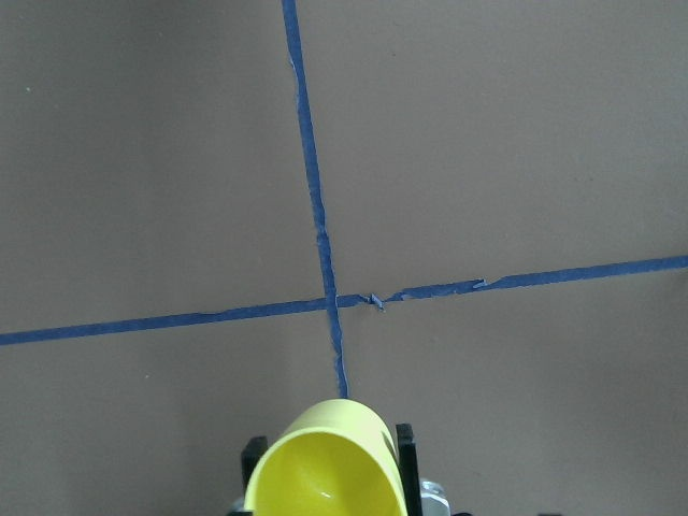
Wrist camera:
Judging by eye, the surface at column 259, row 235 is 15.9 inches from the camera.
Along the camera's viewing axis, the surface at column 25, row 131 is 15.6 inches out.
From the viewpoint of this photo, the surface at column 96, row 219 is 16.0 inches away.
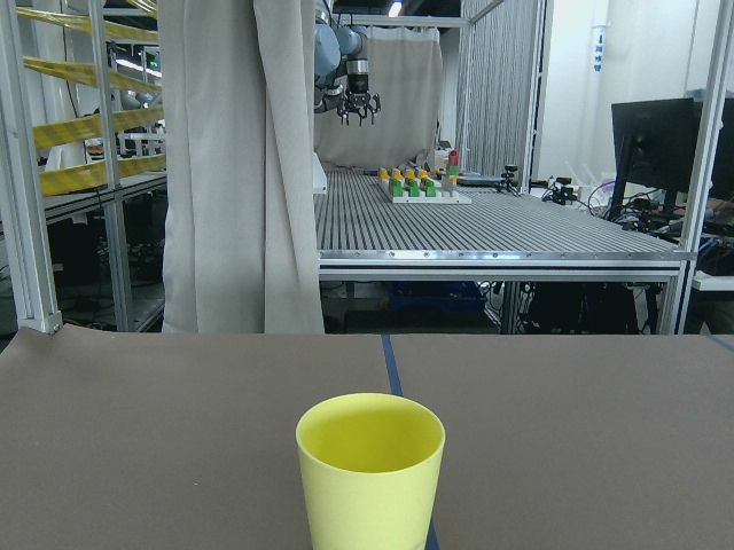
Judging by eye, the surface at column 18, row 399 is 18.8 inches from the camera.
Along the camera's viewing axis, the surface at column 235, row 67 is 41.9 inches out.
From the viewpoint of this photo, the surface at column 611, row 277 is 50.0 inches away.
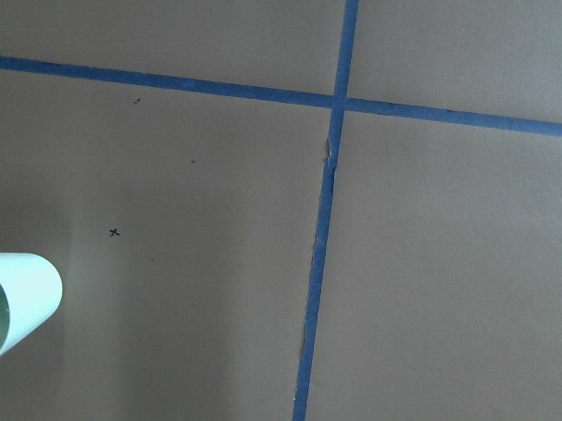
Judging by eye, the surface at column 360, row 130 is 13.4 inches from the camera.
Along the camera's viewing axis, the surface at column 405, row 401 is 13.7 inches out.
From the viewpoint of this photo, the surface at column 382, row 7 is 13.3 inches away.
